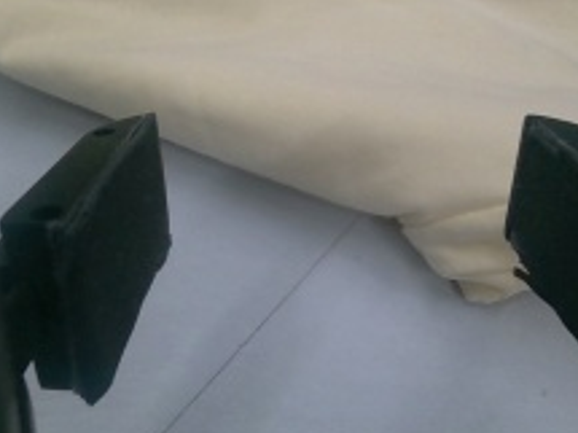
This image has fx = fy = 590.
Locate the garment and estimate the distance from the camera (millimeters).

(428, 38), 209 millimetres

